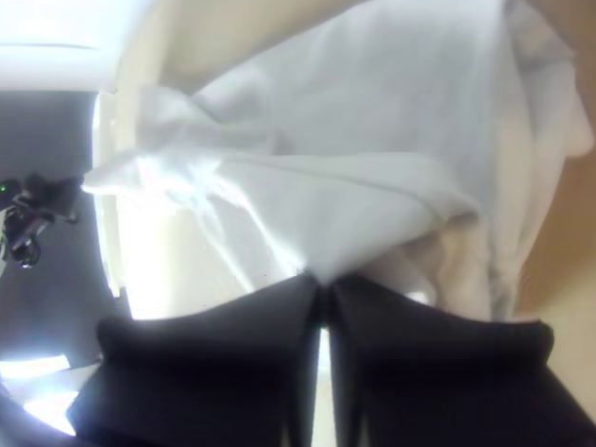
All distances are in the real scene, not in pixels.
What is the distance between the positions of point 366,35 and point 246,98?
119 millimetres

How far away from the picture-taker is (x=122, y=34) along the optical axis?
852mm

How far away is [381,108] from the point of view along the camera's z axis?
16.7 cm

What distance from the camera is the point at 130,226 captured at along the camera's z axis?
61.5 cm

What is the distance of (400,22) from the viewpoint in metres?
0.151

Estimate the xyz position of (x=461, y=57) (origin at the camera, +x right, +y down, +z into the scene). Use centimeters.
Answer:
(8.1, -8.3, 13.2)

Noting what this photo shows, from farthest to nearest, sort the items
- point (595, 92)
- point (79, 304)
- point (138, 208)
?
point (79, 304), point (138, 208), point (595, 92)

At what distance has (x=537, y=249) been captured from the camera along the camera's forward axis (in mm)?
132

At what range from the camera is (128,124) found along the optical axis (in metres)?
0.581

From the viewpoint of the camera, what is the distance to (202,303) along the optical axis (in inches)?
15.45

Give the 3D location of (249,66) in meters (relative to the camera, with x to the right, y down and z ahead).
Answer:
(-0.043, -0.131, 0.250)

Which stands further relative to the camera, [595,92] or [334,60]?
[334,60]

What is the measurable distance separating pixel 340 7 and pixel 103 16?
36.79 inches

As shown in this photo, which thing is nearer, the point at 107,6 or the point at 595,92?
the point at 595,92

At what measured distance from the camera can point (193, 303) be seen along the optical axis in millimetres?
418

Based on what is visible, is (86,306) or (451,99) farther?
(86,306)

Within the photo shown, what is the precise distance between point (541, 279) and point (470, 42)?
130 millimetres

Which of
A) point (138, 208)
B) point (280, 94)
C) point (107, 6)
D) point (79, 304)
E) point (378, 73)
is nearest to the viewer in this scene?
point (378, 73)

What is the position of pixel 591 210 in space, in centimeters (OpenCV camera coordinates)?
(14.4, -0.2, 11.1)

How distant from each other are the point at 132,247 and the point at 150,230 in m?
0.153

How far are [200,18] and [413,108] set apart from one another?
0.332 m

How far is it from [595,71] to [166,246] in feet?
1.686

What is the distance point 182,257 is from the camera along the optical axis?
1.380ft
